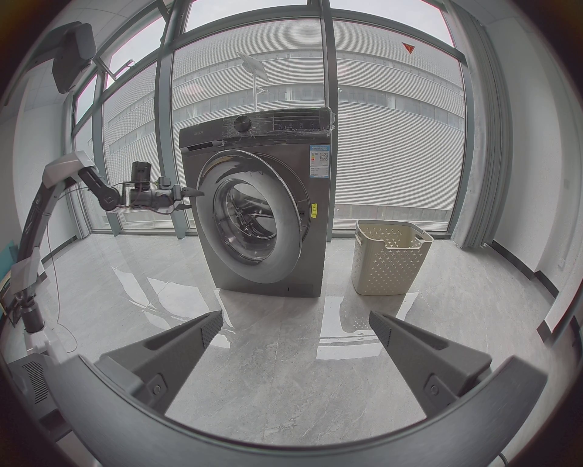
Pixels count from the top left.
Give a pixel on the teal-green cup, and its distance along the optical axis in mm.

No teal-green cup in this image

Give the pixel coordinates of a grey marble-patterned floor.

[285, 364]

